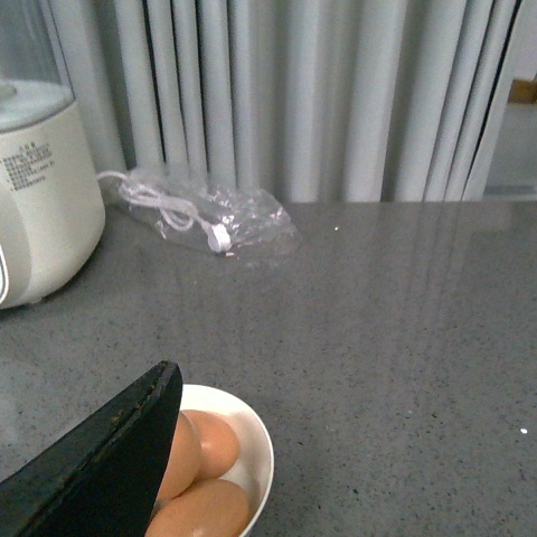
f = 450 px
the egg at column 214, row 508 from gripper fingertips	17.0 cm
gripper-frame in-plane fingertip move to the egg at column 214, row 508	6.0 cm to the left; 14.8 cm down
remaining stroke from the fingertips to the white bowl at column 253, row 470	9.4 cm
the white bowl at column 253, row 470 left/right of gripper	left
